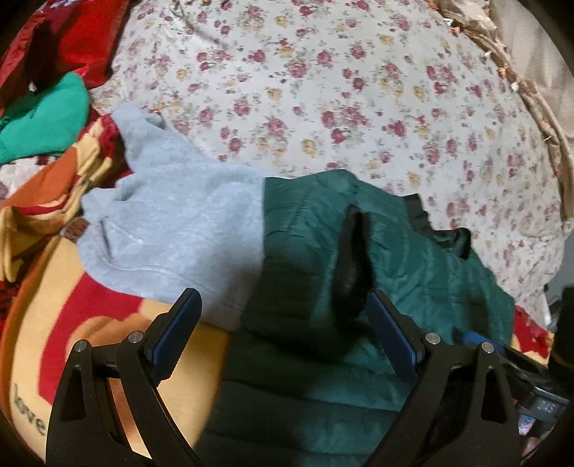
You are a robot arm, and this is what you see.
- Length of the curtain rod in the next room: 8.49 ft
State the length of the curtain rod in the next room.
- 8.49 ft
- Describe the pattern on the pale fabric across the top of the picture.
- pink and red flowers
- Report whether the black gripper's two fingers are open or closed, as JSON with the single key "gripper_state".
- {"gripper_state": "open"}
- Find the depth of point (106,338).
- ~133 mm
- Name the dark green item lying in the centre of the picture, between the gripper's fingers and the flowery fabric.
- quilted jacket
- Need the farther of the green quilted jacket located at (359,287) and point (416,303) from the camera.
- point (416,303)
